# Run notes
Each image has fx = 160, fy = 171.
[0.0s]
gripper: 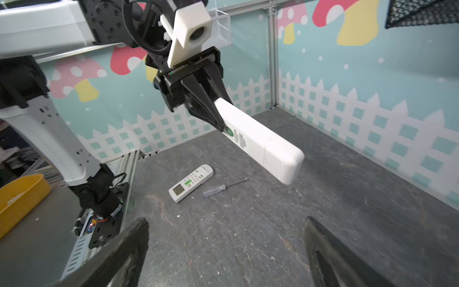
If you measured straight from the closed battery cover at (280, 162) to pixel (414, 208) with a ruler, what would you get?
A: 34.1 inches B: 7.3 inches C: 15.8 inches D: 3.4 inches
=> C: 15.8 inches
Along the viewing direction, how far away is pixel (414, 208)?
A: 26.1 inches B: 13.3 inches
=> B: 13.3 inches
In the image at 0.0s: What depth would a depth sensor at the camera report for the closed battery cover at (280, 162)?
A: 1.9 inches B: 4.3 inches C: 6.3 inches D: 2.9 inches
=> C: 6.3 inches
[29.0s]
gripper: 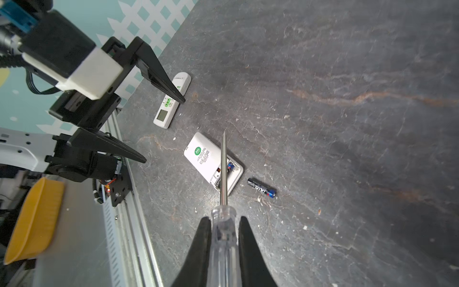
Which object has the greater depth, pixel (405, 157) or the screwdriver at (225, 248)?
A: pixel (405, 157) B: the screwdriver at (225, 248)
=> A: pixel (405, 157)
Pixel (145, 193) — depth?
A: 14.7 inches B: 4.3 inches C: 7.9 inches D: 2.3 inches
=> A: 14.7 inches
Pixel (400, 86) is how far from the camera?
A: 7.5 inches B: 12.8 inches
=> A: 7.5 inches
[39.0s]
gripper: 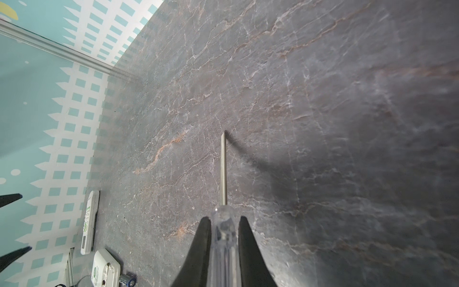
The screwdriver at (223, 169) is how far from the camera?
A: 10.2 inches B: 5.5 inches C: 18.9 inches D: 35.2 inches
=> B: 5.5 inches
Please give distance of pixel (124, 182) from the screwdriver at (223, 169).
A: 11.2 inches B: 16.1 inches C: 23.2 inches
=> A: 11.2 inches
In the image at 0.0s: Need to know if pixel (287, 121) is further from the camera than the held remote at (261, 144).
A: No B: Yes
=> B: Yes
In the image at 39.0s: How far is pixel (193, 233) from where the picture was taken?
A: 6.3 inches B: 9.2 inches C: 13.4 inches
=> A: 6.3 inches
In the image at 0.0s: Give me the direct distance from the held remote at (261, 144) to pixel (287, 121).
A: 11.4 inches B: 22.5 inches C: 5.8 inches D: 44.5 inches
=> B: 22.5 inches
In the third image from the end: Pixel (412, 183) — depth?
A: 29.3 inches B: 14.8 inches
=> B: 14.8 inches
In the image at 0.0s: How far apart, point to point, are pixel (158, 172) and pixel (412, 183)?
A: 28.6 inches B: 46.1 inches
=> A: 28.6 inches
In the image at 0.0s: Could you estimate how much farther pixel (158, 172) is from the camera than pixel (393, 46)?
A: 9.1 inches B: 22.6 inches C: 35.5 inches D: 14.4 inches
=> A: 9.1 inches
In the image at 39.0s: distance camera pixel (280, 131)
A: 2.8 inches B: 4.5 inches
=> B: 4.5 inches
